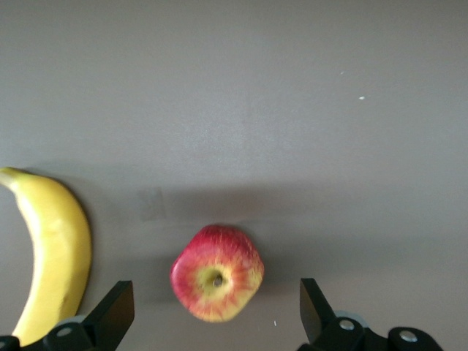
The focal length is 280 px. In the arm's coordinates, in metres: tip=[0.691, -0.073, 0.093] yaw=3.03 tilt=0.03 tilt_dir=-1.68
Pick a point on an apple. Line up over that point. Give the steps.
Apple: at (216, 274)
Going straight down, the gripper lands at: (222, 259)
Error right in the picture ~ -0.006 m
Error up in the picture ~ -0.013 m
Picture right, in the arm's axes = (cos(yaw), sin(yaw)) = (cos(3.03), sin(3.03)) = (-0.994, 0.111)
Picture up, in the arm's axes = (-sin(yaw), cos(yaw)) = (-0.111, -0.994)
Move = error right * picture right + error up * picture up = -0.006 * (-0.994, 0.111) + (-0.013) * (-0.111, -0.994) = (0.007, 0.012) m
Goal = tip + move = (0.691, -0.073) + (0.007, 0.012) = (0.698, -0.061) m
Distance to move = sqrt(0.007**2 + 0.012**2) = 0.014 m
Lined up before moving (within 0.02 m)? 0.014 < 0.02, so yes
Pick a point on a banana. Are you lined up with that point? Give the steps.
Banana: at (53, 249)
Going straight down, the gripper lands at: (222, 259)
Error right in the picture ~ -0.140 m
Error up in the picture ~ 0.003 m
Picture right, in the arm's axes = (cos(yaw), sin(yaw)) = (cos(3.03), sin(3.03)) = (-0.994, 0.111)
Picture up, in the arm's axes = (-sin(yaw), cos(yaw)) = (-0.111, -0.994)
Move = error right * picture right + error up * picture up = -0.140 * (-0.994, 0.111) + 0.003 * (-0.111, -0.994) = (0.139, -0.019) m
Goal = tip + move = (0.691, -0.073) + (0.139, -0.019) = (0.830, -0.092) m
Distance to move = sqrt(0.139**2 + (-0.019)**2) = 0.140 m
Lined up (within 0.02 m)? 0.140 >= 0.02, so no
